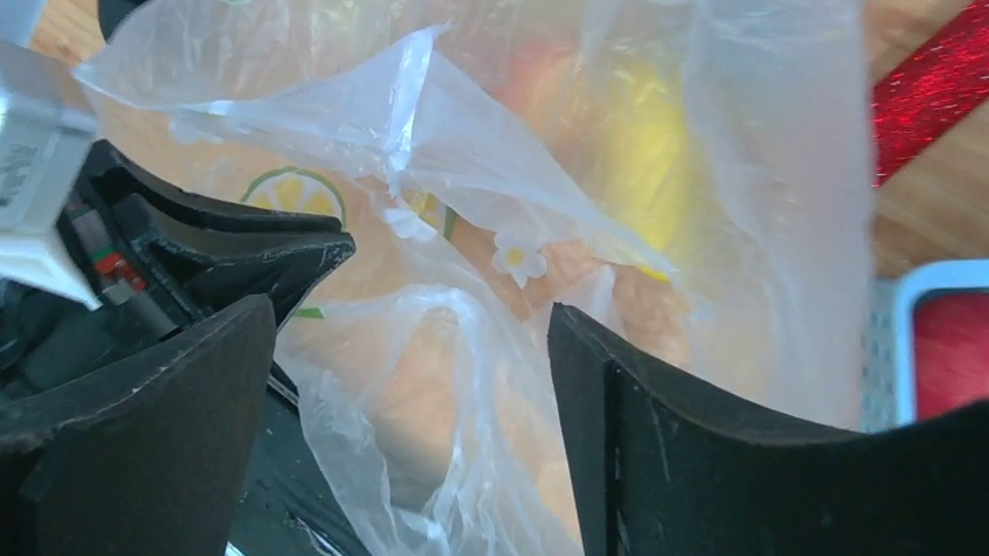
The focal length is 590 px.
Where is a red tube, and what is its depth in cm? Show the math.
Pixel: (954, 66)
Edges: (922, 45), (974, 107)
Span in pixels = √((974 − 922)² + (107 − 45)²) = 81 px
Actual span ≈ 3.7 cm
Distance = focal length × actual span / span in pixels = 590 × 3.7 / 81 = 27.0 cm
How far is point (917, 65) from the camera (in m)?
0.28
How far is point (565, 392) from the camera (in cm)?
13.0
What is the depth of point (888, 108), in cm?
28.1
